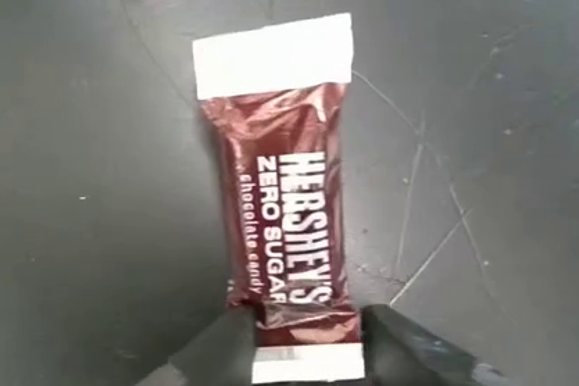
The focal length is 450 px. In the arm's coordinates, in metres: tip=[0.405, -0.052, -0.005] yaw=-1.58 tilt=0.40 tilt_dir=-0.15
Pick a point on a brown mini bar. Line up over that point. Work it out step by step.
Brown mini bar: pixel (285, 206)
Going straight down, the gripper lands at: (306, 325)
Gap right in the image ≈ -0.006 m
Gap up in the image ≈ 0.027 m
Image right, in the arm's axes = (cos(yaw), sin(yaw)) = (cos(-1.58), sin(-1.58)) = (-0.009, -1.000)
Image up, in the arm's axes = (-sin(yaw), cos(yaw)) = (1.000, -0.009)
Move = gap right × image right + gap up × image up = -0.006 × (-0.009, -1.000) + 0.027 × (1.000, -0.009) = (0.027, 0.006) m
New position = tip + move = (0.405, -0.052) + (0.027, 0.006) = (0.432, -0.046) m
Length of the move = √(0.027² + 0.006²) = 0.028 m
Already lined up (within 0.02 m)? 0.028 ≥ 0.02, so no
